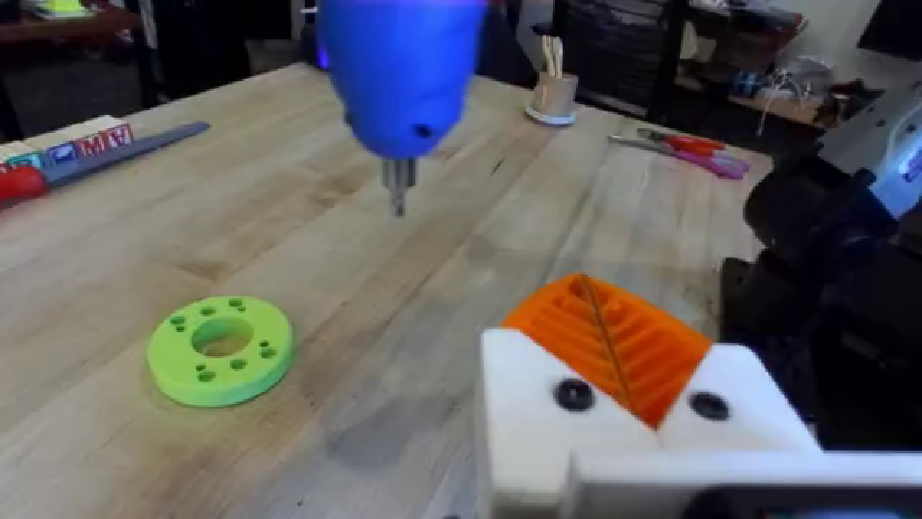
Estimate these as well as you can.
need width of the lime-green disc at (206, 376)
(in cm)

8.8 centimetres.

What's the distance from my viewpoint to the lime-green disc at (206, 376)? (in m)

0.326 metres.

